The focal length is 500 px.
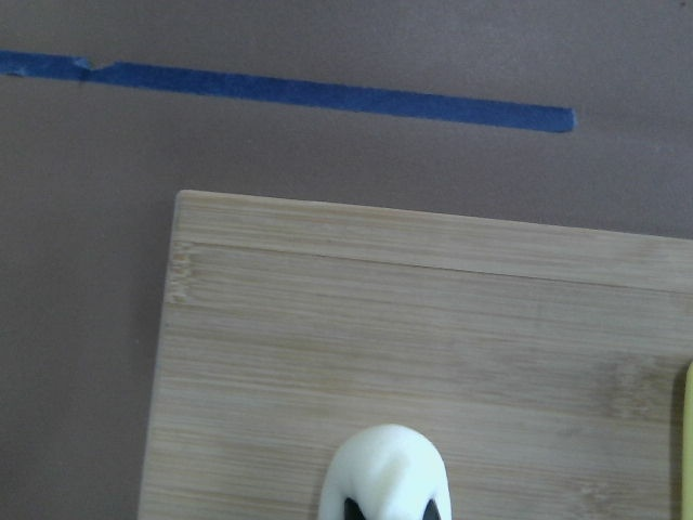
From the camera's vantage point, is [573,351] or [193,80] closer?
[573,351]

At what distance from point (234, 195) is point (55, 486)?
0.135m

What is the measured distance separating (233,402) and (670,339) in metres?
0.157

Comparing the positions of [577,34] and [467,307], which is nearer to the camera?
[467,307]

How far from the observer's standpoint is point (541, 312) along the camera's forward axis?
0.586ft

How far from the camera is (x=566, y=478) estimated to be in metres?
0.175

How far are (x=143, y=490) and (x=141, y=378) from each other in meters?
0.041

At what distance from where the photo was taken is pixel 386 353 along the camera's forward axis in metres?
0.179

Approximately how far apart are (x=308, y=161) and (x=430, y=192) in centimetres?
5.0

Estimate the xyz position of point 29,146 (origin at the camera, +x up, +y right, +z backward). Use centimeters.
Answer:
(4.6, -13.0, -20.3)

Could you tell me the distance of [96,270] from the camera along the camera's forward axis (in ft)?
0.657

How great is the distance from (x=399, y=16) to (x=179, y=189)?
11.3cm

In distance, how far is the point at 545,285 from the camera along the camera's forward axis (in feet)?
0.588

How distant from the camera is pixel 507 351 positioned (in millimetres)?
178

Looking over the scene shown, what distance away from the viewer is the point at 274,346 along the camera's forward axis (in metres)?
0.180

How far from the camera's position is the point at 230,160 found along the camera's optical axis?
0.201 m

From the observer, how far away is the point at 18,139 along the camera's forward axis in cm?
20.4

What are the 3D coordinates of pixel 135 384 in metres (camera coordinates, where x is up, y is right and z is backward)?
(-0.050, -0.084, -0.197)

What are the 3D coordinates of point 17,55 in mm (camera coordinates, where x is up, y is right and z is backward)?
(84, -136, -205)

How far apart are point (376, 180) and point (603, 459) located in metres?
0.131
